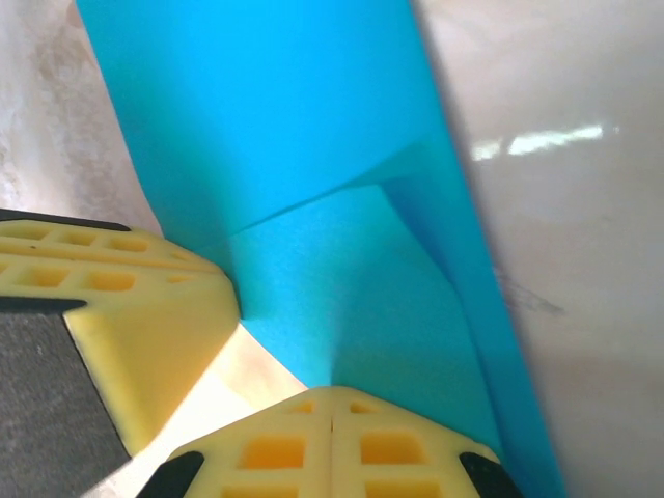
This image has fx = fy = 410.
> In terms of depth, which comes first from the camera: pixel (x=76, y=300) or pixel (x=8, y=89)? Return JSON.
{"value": "pixel (x=76, y=300)"}
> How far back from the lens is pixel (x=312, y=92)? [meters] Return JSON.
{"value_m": 0.075}
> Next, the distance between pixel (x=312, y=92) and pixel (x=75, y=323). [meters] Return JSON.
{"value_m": 0.057}
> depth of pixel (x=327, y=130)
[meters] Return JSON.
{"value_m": 0.075}
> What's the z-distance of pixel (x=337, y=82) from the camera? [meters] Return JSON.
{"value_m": 0.071}
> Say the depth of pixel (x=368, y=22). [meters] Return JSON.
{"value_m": 0.065}
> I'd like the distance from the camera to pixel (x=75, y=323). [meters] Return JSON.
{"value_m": 0.065}
